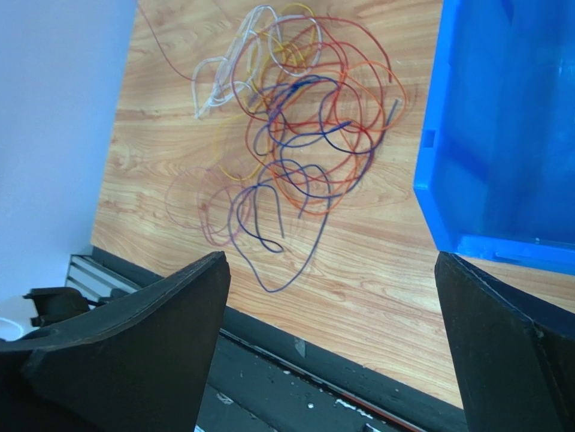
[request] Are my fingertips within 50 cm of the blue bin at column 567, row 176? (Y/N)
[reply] Y
